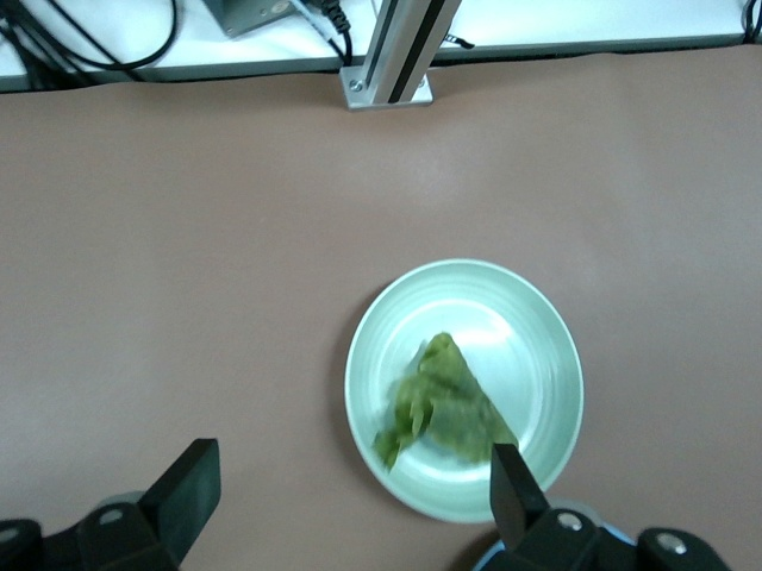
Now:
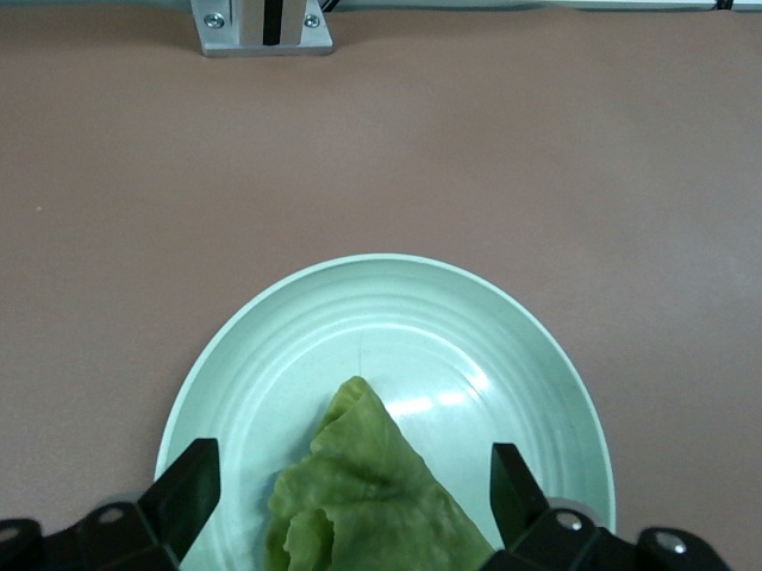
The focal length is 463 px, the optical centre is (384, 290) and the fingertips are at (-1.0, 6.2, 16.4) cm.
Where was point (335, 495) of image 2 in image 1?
[429, 393]
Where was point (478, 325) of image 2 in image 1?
[514, 303]
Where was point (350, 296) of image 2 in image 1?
[439, 282]
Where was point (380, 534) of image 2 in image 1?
[454, 414]
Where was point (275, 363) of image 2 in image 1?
[397, 320]
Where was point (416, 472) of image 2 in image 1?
[473, 386]
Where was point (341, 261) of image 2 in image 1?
[435, 264]
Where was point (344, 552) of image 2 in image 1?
[436, 420]
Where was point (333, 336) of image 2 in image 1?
[430, 305]
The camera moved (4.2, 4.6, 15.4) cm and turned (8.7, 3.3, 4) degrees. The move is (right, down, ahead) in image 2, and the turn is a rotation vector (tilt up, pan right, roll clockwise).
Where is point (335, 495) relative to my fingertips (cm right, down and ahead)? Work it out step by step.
Same point in image 1: (429, 393)
Lens distortion: small
Corrected for the turn = (429, 393) rotated by (-8.7, -3.3, -4) degrees = (414, 467)
Disparity in x = 414 - 335 = 79 px
Pixels from centre = 414 - 384 = 30 px
Depth = (focal length * move right - pixels from centre * move ahead) / disparity = (463 * 4.2 - 30 * 15.4) / 79 = (1944.6 - 462) / 79 = 1482.6 / 79 = 18.8 cm
Right of the camera = (x - centre x) * depth / focal length = (335 - 384) * 18.8 / 463 = -2.0 cm
Down from the camera = (y - centre y) * depth / focal length = (495 - 290) * 18.8 / 463 = 8.3 cm
Offset = (right, down, depth) - fingertips = (-2.0, 8.3, 18.8) - (-1.0, 6.2, 16.4) = (-1.0, 2.1, 2.4) cm
Between the fingers? no
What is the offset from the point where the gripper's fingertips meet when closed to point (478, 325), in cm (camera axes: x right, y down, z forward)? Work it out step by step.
Same point in image 1: (514, 303)
Lens distortion: small
Corrected for the turn = (514, 303) rotated by (-8.7, -3.3, -4) degrees = (490, 365)
Disparity in y = 365 - 325 = 40 px
Pixels from centre = 365 - 290 = 75 px
Depth = (focal length * move down - pixels from centre * move ahead) / disparity = (463 * 4.6 - 75 * 15.4) / 40 = (2129.8 - 1155) / 40 = 974.8 / 40 = 24.4 cm
Right of the camera = (x - centre x) * depth / focal length = (478 - 384) * 24.4 / 463 = 5.0 cm
Down from the camera = (y - centre y) * depth / focal length = (325 - 290) * 24.4 / 463 = 1.8 cm
Offset = (right, down, depth) - fingertips = (5.0, 1.8, 24.4) - (-1.0, 6.2, 16.4) = (6.0, -4.4, 8.0) cm
Between the fingers? no
